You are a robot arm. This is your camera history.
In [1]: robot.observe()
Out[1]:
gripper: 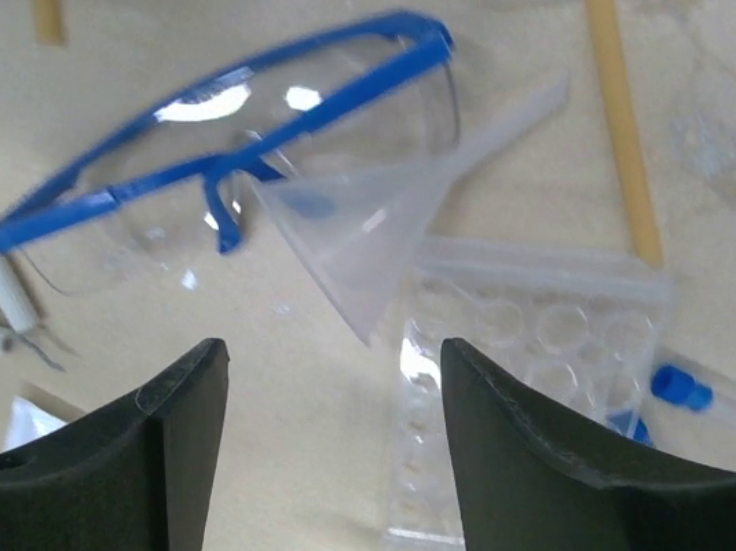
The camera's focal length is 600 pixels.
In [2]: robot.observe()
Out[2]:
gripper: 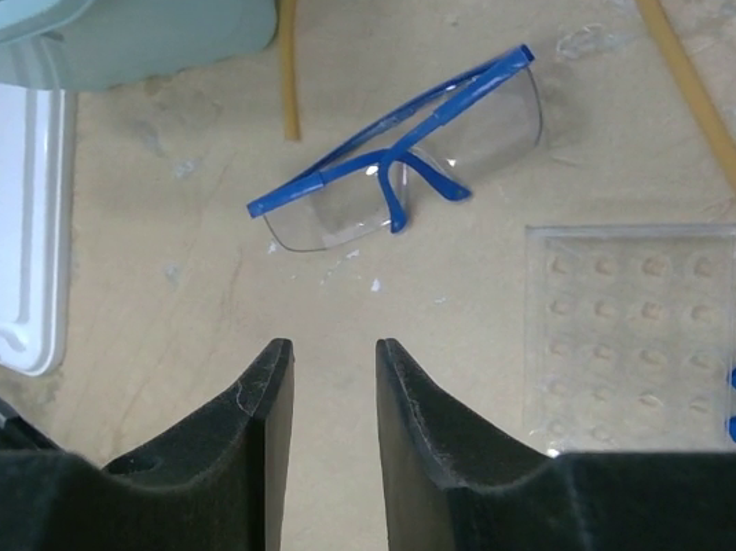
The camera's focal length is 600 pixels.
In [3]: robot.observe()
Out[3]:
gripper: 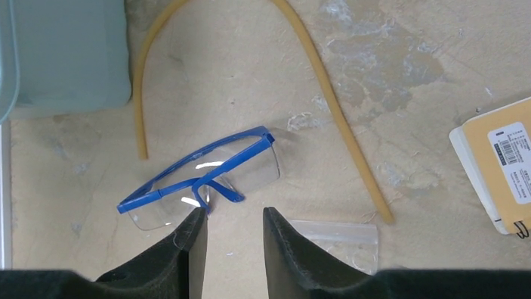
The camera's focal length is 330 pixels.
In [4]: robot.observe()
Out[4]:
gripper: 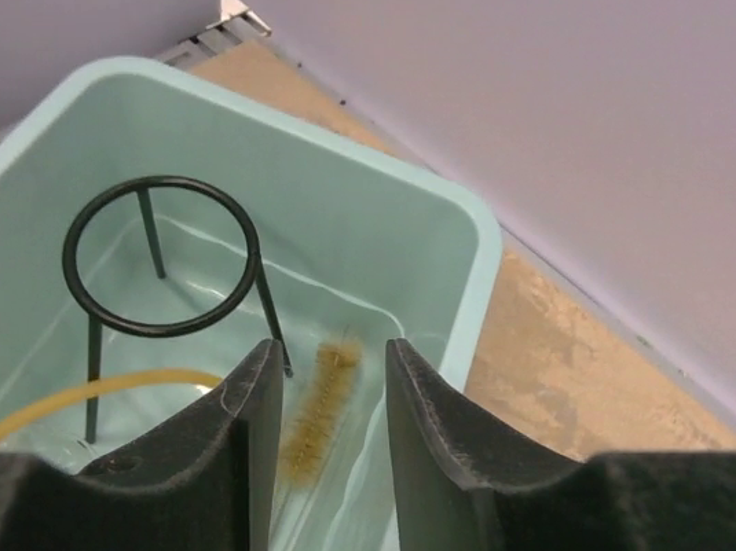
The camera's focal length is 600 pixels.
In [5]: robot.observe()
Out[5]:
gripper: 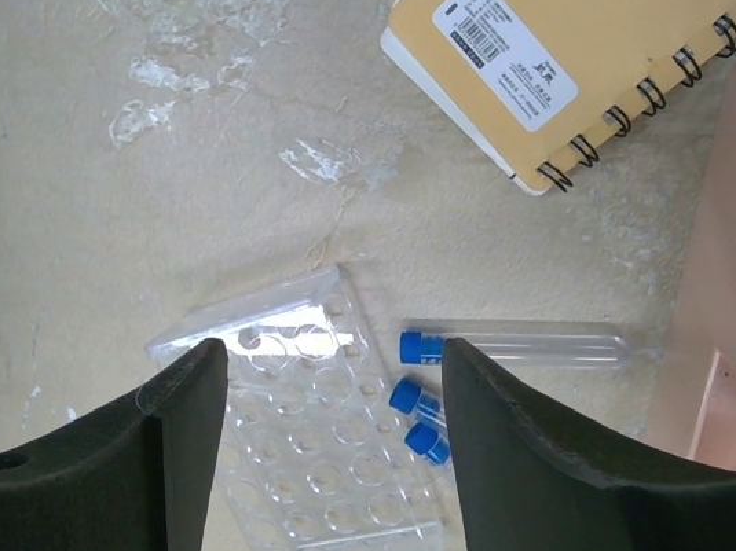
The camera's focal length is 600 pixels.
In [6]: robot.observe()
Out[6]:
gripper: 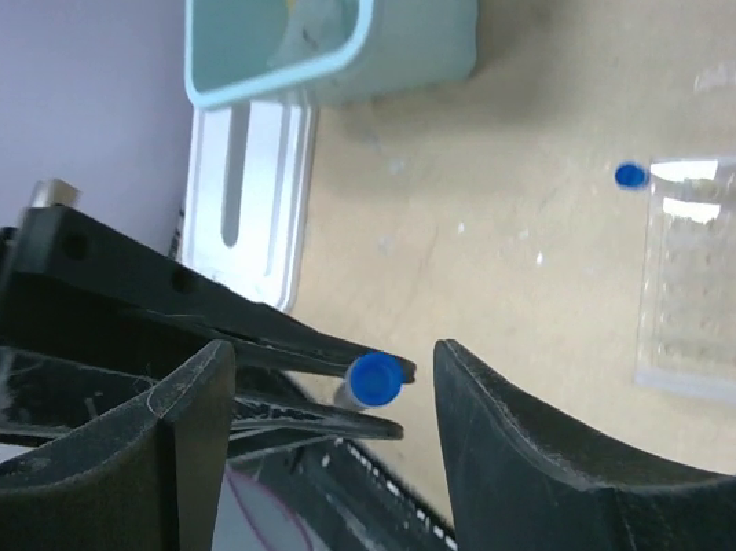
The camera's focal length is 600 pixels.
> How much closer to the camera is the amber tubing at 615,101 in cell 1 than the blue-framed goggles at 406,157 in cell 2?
97 mm
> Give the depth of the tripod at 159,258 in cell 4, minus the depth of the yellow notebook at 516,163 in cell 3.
144 mm
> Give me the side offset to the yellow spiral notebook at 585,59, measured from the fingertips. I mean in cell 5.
right by 78 mm
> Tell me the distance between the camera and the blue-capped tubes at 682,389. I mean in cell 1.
204 mm
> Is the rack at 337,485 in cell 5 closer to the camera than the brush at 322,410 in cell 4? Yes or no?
yes
